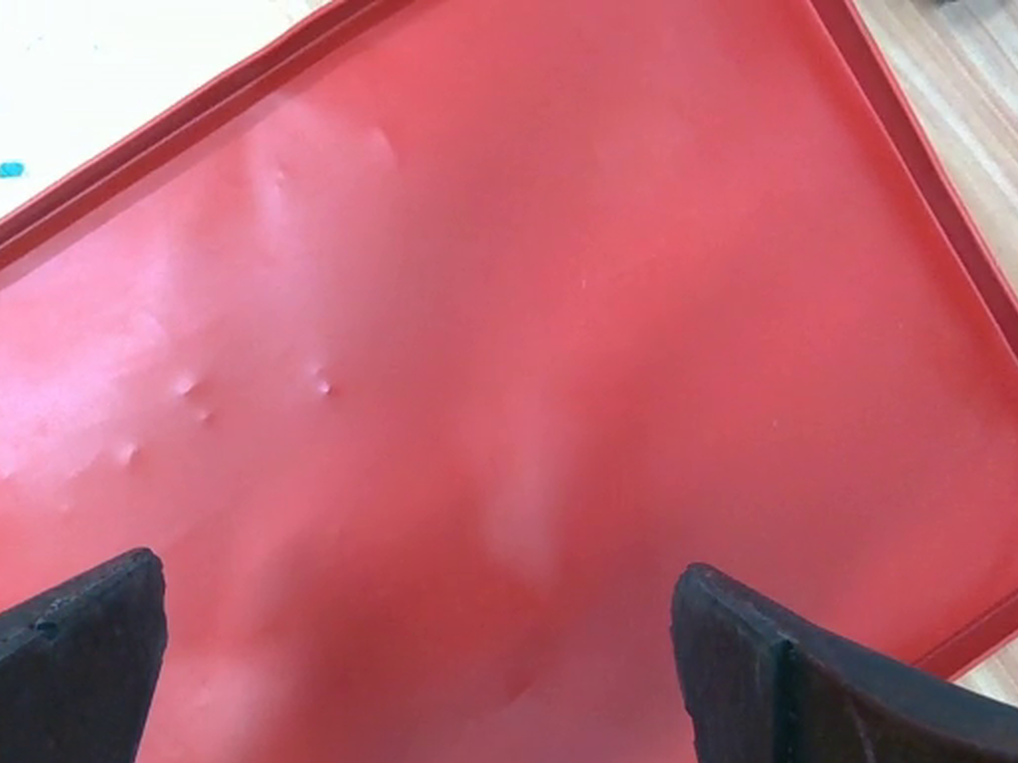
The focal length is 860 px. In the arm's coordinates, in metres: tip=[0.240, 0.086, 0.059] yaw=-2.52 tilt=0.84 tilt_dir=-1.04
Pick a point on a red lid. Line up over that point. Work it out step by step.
Red lid: pixel (513, 316)
Going straight down, the gripper lands at: (408, 543)
Gap right in the image ≈ 0.024 m
Gap up in the image ≈ 0.051 m
Image right, in the arm's axes = (cos(yaw), sin(yaw)) = (cos(-2.52), sin(-2.52)) = (-0.813, -0.582)
Image up, in the arm's axes = (-sin(yaw), cos(yaw)) = (0.582, -0.813)
Move = gap right × image right + gap up × image up = 0.024 × (-0.813, -0.582) + 0.051 × (0.582, -0.813) = (0.010, -0.055) m
New position = tip + move = (0.240, 0.086) + (0.010, -0.055) = (0.250, 0.031) m
Distance to move = √(0.010² + (-0.055)²) = 0.056 m
Lined up already (within 0.02 m)? 0.056 ≥ 0.02, so no
